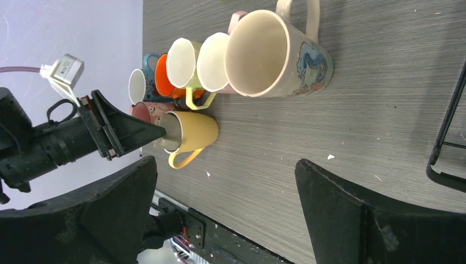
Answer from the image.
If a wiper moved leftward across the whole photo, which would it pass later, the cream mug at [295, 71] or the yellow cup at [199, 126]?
the yellow cup
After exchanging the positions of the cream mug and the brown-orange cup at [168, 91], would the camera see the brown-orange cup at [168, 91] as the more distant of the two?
no
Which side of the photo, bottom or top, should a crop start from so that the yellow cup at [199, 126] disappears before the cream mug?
bottom
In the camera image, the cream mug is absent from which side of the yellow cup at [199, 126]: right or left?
left
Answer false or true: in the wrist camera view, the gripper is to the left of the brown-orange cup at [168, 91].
false
